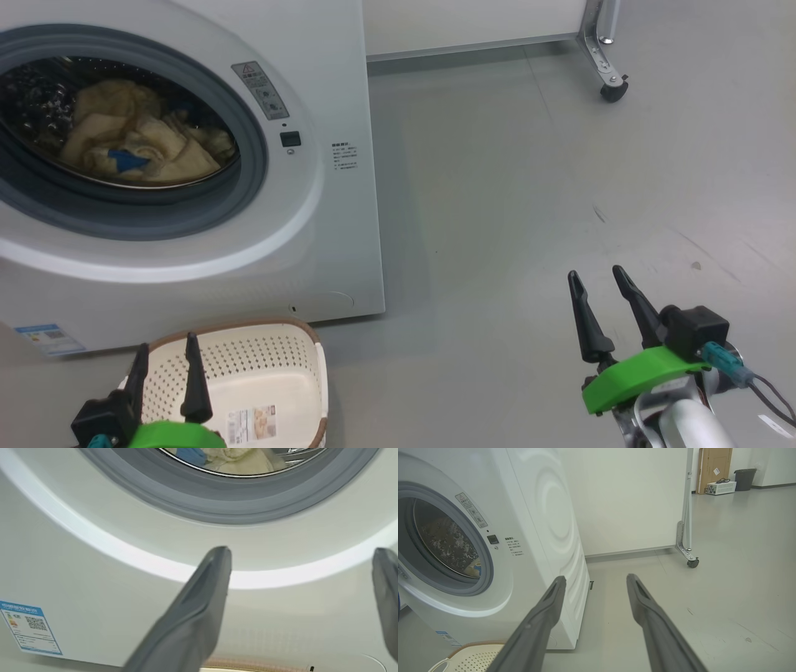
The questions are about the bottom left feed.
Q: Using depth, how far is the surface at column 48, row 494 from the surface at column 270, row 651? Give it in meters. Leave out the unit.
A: 0.322
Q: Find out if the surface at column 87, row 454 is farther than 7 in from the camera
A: yes
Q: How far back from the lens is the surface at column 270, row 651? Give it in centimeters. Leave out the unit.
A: 50.5
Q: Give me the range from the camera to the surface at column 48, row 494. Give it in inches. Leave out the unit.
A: 16.8
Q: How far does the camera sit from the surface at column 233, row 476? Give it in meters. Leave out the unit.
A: 0.425
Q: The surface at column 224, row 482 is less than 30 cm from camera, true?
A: no
